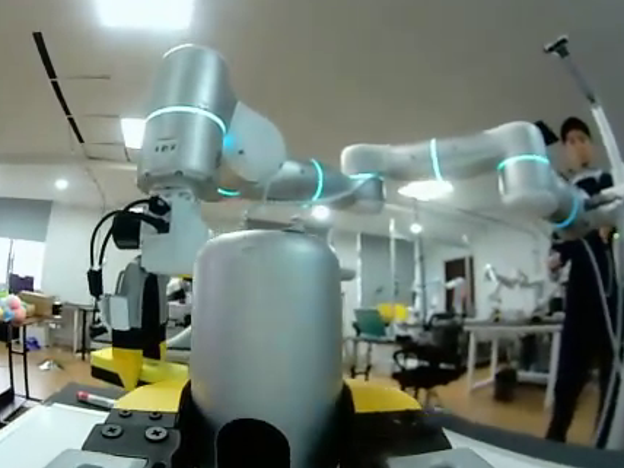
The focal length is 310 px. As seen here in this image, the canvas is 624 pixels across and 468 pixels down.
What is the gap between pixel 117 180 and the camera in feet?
11.738

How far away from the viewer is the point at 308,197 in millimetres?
596

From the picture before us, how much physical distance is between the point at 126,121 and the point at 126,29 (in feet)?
4.075

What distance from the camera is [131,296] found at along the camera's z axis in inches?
10.05

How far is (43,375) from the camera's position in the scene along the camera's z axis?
80.93 inches

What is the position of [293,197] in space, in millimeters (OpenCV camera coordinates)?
(-34, -69, 581)

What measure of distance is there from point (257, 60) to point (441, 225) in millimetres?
4611

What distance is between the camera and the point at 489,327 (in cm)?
273.0

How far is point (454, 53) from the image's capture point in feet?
6.107

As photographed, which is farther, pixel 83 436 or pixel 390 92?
pixel 390 92

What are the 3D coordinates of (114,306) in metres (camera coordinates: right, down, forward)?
(-0.187, 0.069, 0.246)

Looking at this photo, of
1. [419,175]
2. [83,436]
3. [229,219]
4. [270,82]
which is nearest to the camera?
[83,436]

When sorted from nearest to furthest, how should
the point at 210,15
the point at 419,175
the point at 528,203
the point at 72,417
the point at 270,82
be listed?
1. the point at 72,417
2. the point at 528,203
3. the point at 419,175
4. the point at 210,15
5. the point at 270,82

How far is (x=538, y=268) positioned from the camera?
134.12 inches

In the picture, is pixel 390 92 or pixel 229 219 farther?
pixel 229 219

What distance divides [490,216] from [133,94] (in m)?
5.692

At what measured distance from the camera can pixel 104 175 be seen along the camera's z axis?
3.409 meters

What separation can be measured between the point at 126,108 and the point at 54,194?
292.7cm

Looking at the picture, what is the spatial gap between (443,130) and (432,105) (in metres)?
0.465

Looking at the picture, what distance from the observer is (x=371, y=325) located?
238.7 centimetres

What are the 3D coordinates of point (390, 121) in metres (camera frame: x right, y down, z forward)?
(0.788, -1.103, 2.850)

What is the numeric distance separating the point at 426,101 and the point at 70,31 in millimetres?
2915
